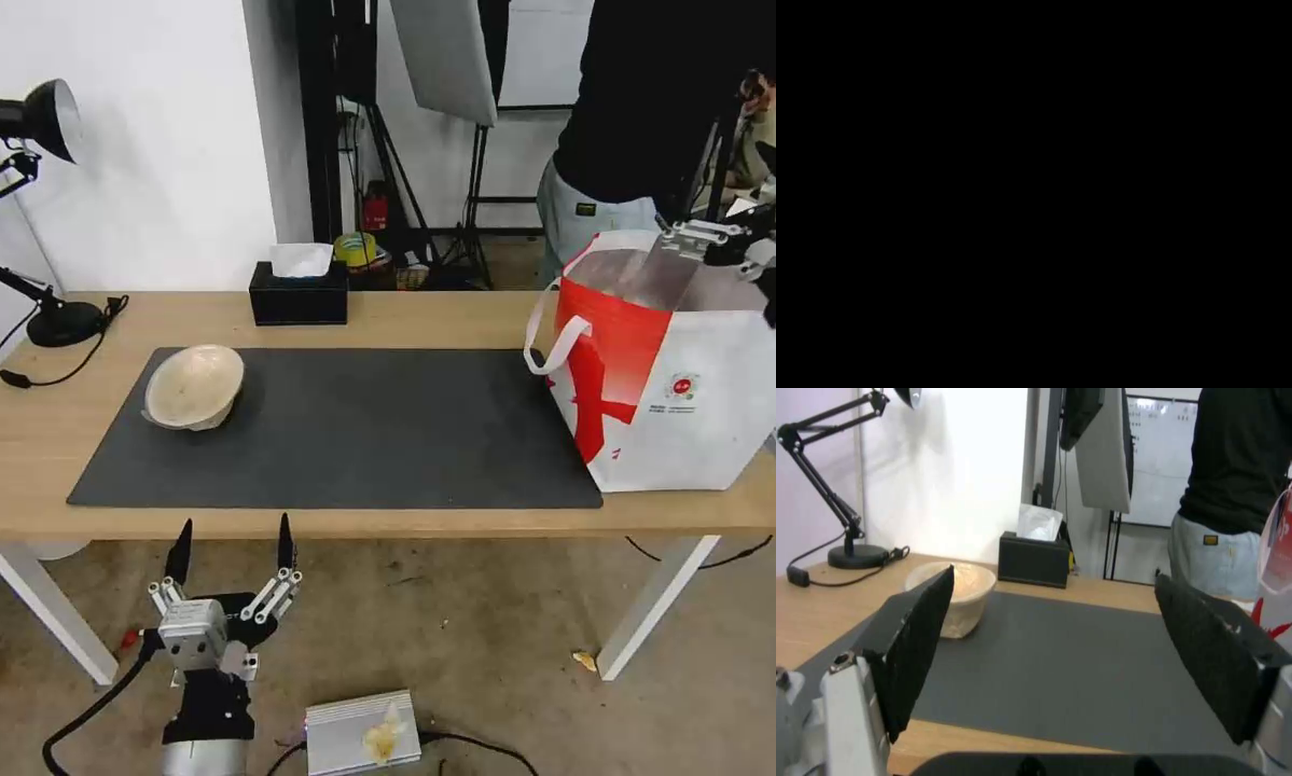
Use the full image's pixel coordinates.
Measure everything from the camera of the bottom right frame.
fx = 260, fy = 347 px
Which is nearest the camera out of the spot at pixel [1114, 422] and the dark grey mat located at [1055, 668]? dark grey mat located at [1055, 668]
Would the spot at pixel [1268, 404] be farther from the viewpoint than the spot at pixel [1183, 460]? No.
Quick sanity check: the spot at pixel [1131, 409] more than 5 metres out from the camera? No.
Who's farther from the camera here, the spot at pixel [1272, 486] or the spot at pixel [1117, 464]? spot at pixel [1117, 464]
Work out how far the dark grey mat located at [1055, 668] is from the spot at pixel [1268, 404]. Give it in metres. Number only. 1.14
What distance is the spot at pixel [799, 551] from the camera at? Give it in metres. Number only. 0.88
